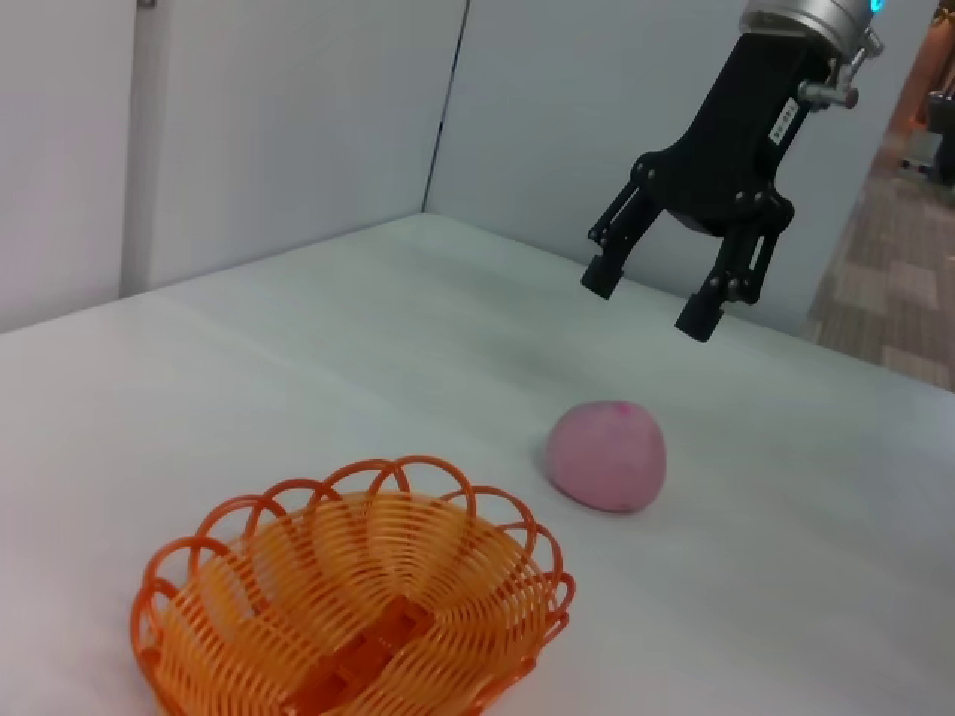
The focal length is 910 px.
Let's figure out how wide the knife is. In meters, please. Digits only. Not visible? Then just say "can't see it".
can't see it
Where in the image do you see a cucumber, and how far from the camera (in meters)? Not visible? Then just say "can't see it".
can't see it
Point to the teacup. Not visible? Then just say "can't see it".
can't see it
